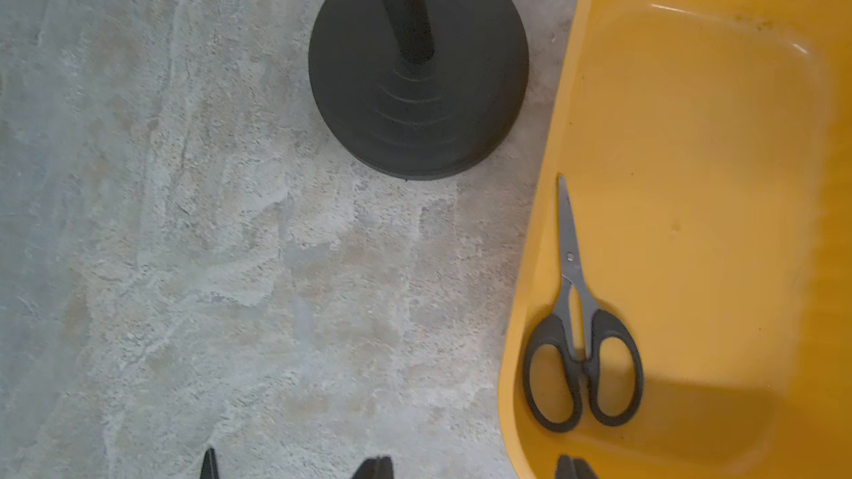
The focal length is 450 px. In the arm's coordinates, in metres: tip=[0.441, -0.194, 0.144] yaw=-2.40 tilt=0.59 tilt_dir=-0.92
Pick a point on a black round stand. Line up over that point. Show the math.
Black round stand: at (419, 76)
Spot straight below the gripper: (469, 350)
Error right in the image: about -0.024 m
Error up in the image: about 0.123 m
Image right, in the arm's axes = (cos(yaw), sin(yaw)) = (cos(-2.40), sin(-2.40)) = (-0.737, -0.675)
Image up, in the arm's axes = (-sin(yaw), cos(yaw)) = (0.675, -0.737)
Move = error right * image right + error up * image up = -0.024 * (-0.737, -0.675) + 0.123 * (0.675, -0.737) = (0.101, -0.074) m
New position = tip + move = (0.441, -0.194) + (0.101, -0.074) = (0.542, -0.268) m
Distance to move = sqrt(0.101^2 + (-0.074)^2) = 0.125 m
Lined up before moving (within 0.02 m)? 0.125 >= 0.02, so no
